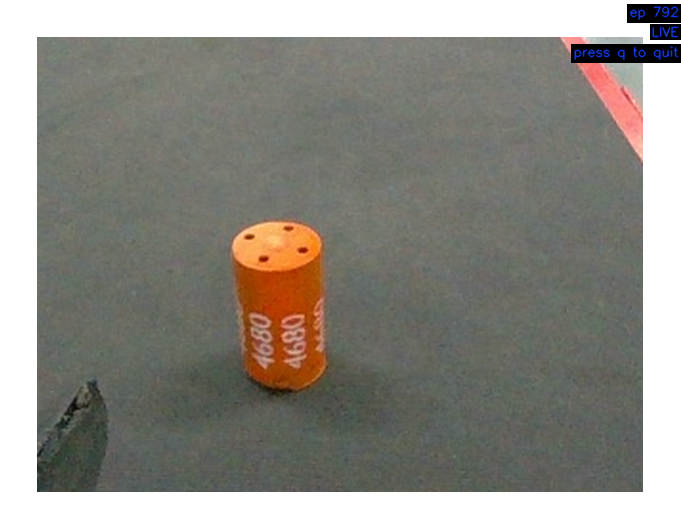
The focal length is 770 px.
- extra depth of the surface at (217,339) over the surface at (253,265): 75 mm
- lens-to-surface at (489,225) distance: 546 mm
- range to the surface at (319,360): 405 mm
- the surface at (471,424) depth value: 382 mm
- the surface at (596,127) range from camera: 703 mm
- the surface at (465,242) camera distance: 525 mm
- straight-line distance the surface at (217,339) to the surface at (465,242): 188 mm
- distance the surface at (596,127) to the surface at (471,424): 419 mm
